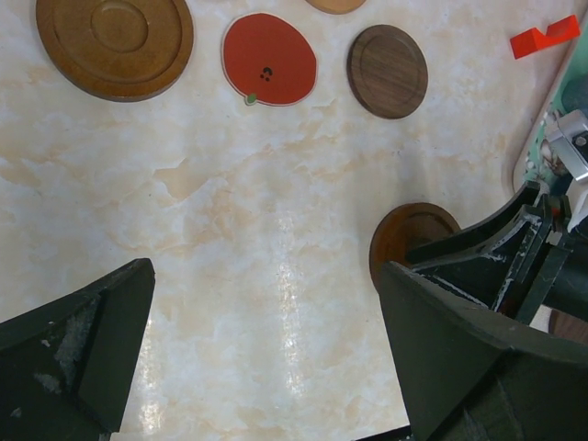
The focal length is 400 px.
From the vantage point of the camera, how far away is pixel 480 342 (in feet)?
0.27

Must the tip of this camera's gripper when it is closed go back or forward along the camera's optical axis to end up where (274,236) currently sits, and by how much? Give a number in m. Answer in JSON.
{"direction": "forward", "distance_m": 0.190}

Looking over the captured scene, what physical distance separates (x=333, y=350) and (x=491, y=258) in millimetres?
154

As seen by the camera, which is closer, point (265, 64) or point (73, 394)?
point (73, 394)

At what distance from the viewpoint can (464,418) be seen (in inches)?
3.49

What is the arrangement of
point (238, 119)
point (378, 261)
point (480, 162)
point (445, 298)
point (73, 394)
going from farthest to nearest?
point (480, 162), point (378, 261), point (238, 119), point (445, 298), point (73, 394)

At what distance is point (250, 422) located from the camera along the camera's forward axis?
1.072ft

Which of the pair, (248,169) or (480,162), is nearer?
(248,169)

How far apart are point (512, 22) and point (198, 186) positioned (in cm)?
40.5

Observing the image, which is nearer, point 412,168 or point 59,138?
point 59,138

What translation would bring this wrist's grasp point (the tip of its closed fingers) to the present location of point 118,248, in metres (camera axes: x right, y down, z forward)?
(-0.119, 0.002, 0.139)

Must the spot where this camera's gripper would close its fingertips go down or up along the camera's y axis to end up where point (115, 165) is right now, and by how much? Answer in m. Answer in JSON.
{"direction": "up", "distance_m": 0.060}

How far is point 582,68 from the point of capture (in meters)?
0.50

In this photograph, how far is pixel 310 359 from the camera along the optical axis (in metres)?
0.35

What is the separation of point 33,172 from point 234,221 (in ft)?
0.50

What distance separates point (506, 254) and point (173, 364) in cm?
25.8

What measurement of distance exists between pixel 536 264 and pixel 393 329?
197mm

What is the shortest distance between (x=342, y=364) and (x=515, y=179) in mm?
280

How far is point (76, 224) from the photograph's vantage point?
27.6 cm

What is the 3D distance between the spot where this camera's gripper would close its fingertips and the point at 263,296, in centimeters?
19.1

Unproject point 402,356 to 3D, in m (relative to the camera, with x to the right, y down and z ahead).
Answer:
(0.033, 0.042, 0.125)

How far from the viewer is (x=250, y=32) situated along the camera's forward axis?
1.089 feet

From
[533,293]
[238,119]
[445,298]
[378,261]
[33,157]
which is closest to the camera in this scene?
[445,298]

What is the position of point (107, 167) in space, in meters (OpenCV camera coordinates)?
(-0.139, -0.039, 0.285)

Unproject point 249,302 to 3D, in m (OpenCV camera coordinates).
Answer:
(-0.038, 0.068, 0.328)

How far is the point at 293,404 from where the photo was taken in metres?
0.34

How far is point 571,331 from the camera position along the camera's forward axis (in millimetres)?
489
